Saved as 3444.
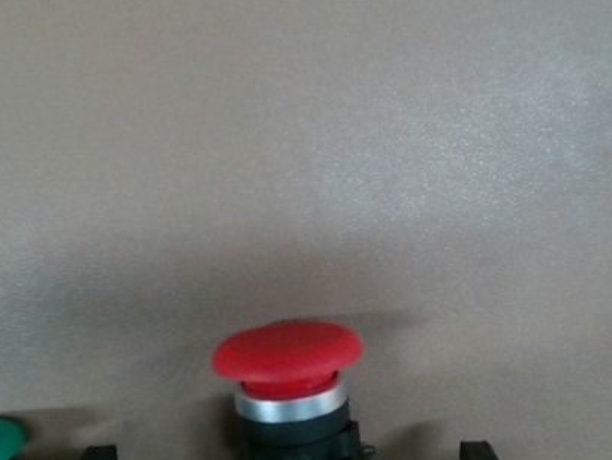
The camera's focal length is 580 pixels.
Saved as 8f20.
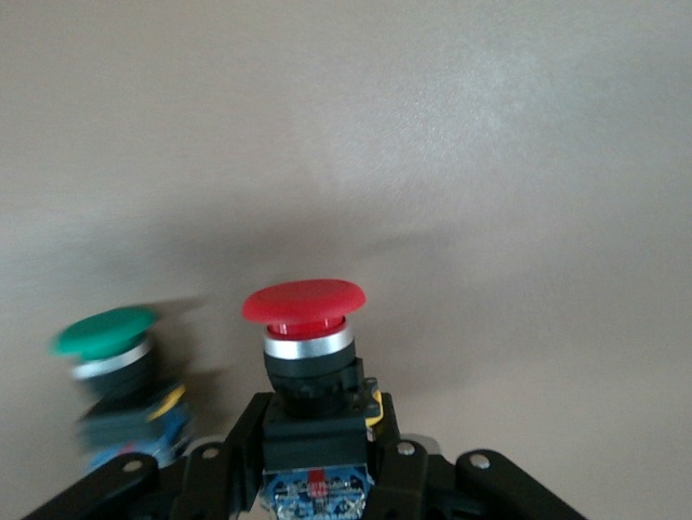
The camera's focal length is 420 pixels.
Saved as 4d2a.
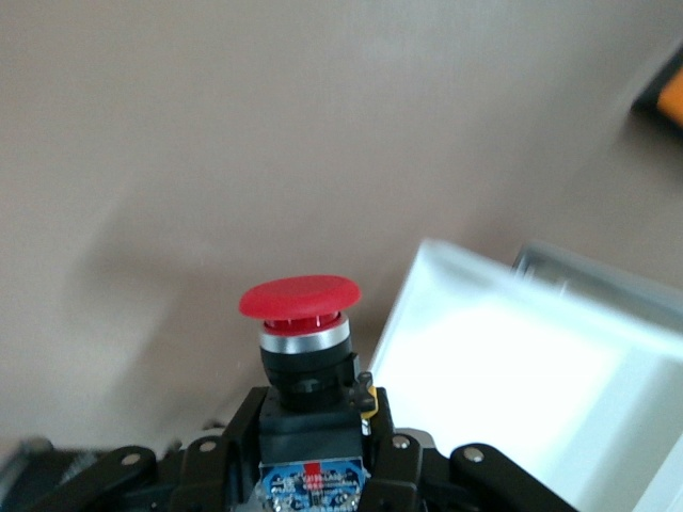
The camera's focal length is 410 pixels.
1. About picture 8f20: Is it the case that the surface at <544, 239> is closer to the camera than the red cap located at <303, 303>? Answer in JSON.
{"estimate": false}
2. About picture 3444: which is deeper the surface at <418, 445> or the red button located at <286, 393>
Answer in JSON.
{"estimate": "surface at <418, 445>"}
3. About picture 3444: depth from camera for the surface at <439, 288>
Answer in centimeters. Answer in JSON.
{"estimate_cm": 17.2}
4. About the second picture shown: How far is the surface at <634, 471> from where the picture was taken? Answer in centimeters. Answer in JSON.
{"estimate_cm": 22.3}
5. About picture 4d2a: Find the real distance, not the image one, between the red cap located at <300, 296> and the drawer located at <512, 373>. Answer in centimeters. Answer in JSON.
{"estimate_cm": 18.1}
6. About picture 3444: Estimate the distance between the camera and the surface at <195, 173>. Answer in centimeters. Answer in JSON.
{"estimate_cm": 17.7}
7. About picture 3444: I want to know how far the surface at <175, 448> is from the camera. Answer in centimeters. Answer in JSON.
{"estimate_cm": 17.8}
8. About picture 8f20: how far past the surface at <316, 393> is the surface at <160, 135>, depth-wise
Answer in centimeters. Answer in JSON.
{"estimate_cm": 5.9}
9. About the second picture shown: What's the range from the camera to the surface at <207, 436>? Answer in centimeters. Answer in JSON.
{"estimate_cm": 21.9}
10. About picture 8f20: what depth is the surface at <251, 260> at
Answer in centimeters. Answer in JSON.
{"estimate_cm": 20.2}
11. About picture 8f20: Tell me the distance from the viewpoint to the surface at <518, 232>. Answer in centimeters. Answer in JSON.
{"estimate_cm": 19.9}
